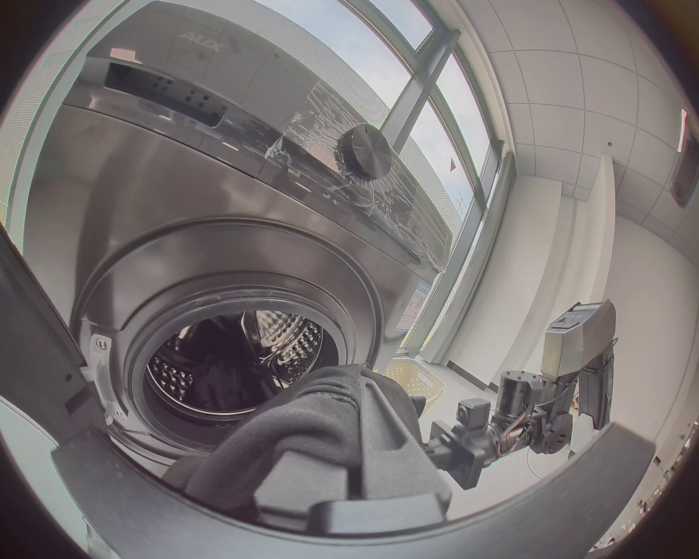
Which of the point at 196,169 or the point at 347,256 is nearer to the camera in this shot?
the point at 196,169

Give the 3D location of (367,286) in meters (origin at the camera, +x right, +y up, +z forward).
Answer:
(0.027, -0.011, 0.267)

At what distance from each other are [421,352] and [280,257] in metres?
2.173

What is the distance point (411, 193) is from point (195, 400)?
1.741 feet

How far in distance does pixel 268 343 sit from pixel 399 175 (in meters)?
0.587

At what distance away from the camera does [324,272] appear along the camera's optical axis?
0.221 m

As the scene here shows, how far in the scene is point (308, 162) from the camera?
5.79 inches

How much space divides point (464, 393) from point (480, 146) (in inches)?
101.57

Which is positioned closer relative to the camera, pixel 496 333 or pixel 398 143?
pixel 398 143

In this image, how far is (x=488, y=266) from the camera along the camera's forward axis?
6.301 ft

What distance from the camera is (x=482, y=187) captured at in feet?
5.674

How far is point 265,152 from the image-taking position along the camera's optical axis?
0.126 meters

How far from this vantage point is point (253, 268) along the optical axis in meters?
0.171

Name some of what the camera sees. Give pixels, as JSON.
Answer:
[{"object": "garment", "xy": [306, 428]}]

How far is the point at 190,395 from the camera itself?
0.858ft

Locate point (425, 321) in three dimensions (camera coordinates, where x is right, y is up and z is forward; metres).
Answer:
(0.813, -0.449, 1.912)

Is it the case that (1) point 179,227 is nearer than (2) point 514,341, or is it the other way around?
(1) point 179,227

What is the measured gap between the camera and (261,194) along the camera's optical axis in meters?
0.141
